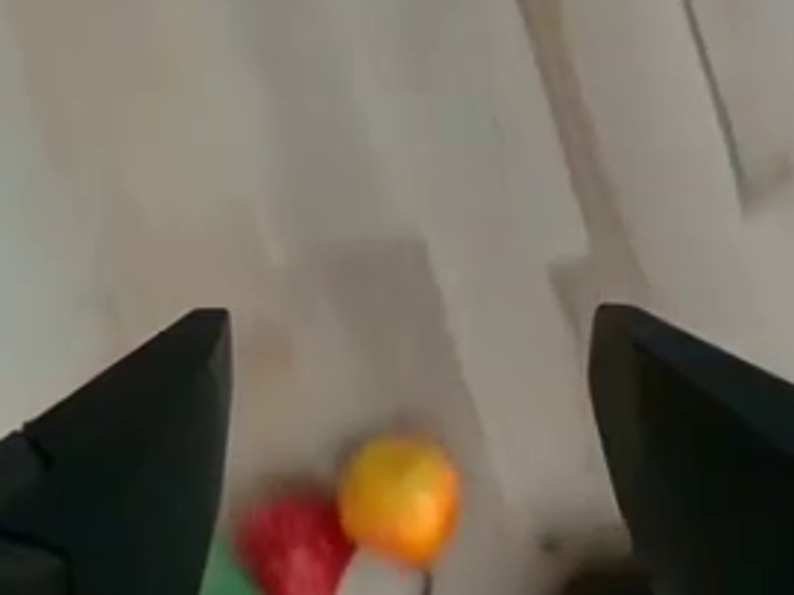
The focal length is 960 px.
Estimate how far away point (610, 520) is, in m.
0.26
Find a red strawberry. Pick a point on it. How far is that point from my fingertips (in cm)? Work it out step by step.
Where the fingertips would meet: at (432, 361), depth ≈ 10.9 cm
Red strawberry: at (297, 549), depth ≈ 23.9 cm
Forward = object depth - fingertip depth = 23.9 - 10.9 = 13.0 cm
Right of the fingertips ≈ -2.1 cm
Down from the fingertips ≈ 6.9 cm
Distance = sqrt(forward^2 + right^2 + down^2) = sqrt(13.0^2 + (-2.1)^2 + 6.9^2) = 14.9 cm
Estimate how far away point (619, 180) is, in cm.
26.2
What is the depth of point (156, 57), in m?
0.26
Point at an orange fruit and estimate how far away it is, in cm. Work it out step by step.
Position in the image: (399, 485)
Edge pixels: (380, 552), (418, 438)
Span in the image = sqrt((418 - 380)^2 + (552 - 438)^2) = 120 px
True span ≈ 3.0 cm
Distance = focal length * true span / span in the image = 960 * 3.0 / 120 = 24.0 cm
